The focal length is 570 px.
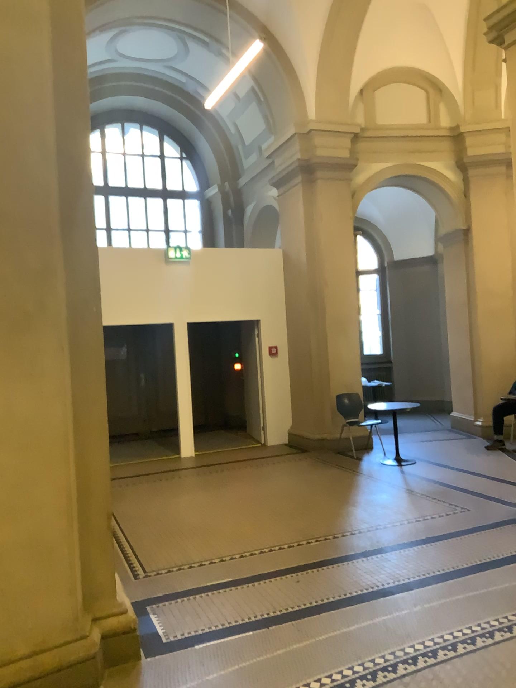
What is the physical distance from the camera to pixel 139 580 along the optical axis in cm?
384

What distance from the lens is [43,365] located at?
2719mm

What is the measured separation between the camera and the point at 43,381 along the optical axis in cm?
271

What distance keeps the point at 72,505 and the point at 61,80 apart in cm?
211

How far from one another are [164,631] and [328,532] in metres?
1.86

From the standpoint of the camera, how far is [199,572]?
3.99m

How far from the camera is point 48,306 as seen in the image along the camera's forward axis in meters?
2.78

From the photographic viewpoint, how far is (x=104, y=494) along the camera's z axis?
306 cm

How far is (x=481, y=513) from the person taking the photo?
4812 millimetres

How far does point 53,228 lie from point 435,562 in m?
3.26

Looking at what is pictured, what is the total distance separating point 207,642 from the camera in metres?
3.05

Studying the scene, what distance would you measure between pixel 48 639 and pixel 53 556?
0.37m

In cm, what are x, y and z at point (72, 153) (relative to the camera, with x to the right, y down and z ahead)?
(-95, -95, 296)

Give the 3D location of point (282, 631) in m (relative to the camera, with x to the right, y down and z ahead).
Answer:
(0.14, 1.61, 3.14)

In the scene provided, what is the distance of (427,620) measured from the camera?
125 inches

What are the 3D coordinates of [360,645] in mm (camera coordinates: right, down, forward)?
(531, 1586, 2951)
